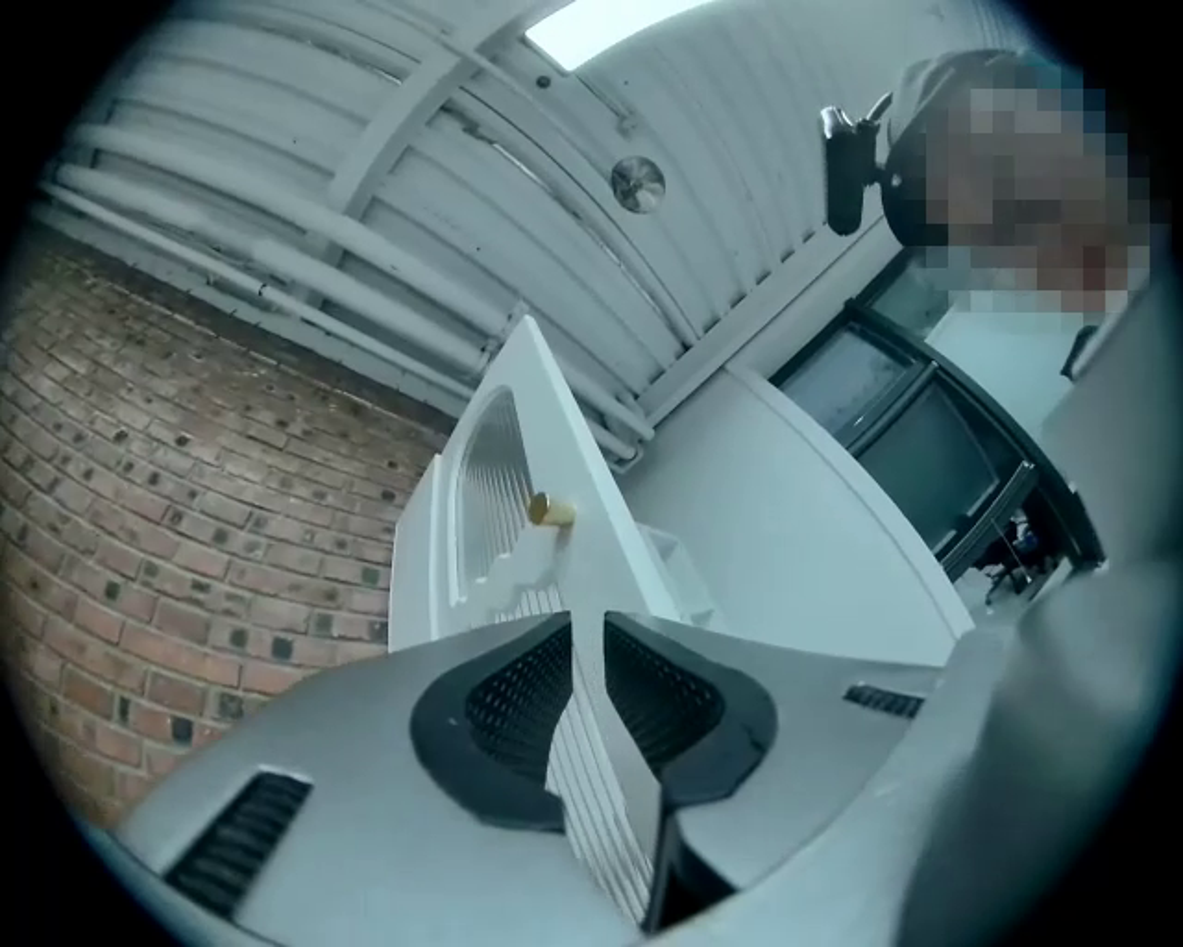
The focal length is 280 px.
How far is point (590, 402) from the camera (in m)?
1.246
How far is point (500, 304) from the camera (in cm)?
115.5
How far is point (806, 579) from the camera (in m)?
0.973
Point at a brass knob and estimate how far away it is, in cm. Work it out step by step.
Position in the image: (544, 511)
Opposite edges: (527, 507), (573, 512)
Size in the image = √((573 - 527)² + (512 - 507)²) = 46 px
Actual size ≈ 2.6 cm
Depth = focal length · actual size / size in the image = 280 · 2.6 / 46 = 15.8 cm
